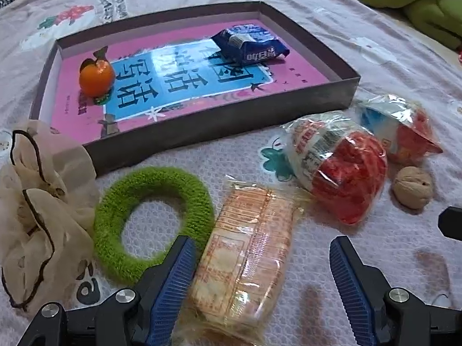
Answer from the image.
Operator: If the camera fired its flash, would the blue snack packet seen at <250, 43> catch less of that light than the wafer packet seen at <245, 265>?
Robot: yes
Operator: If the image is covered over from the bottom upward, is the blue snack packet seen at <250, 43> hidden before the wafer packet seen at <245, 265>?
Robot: no
